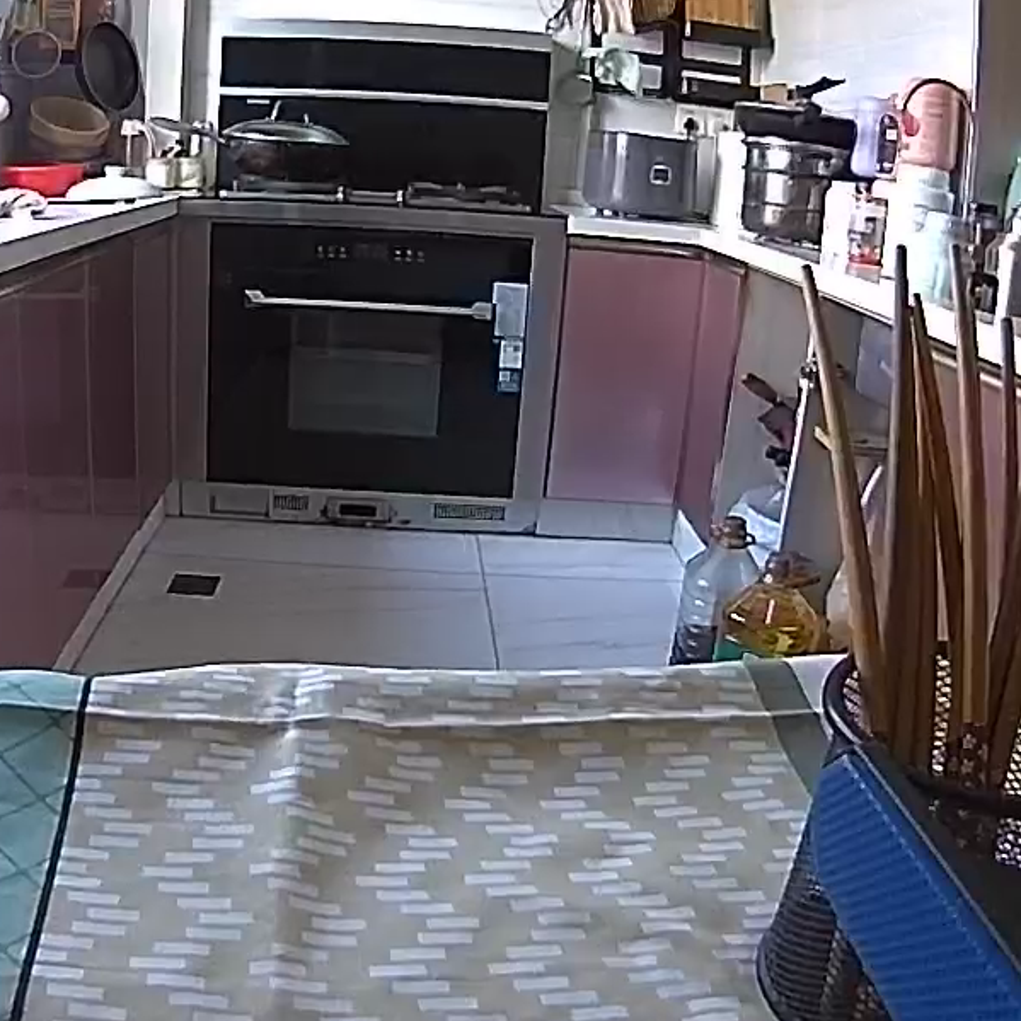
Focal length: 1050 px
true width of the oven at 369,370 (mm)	854
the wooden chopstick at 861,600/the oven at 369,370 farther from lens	oven
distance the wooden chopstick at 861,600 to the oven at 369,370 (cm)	221.8
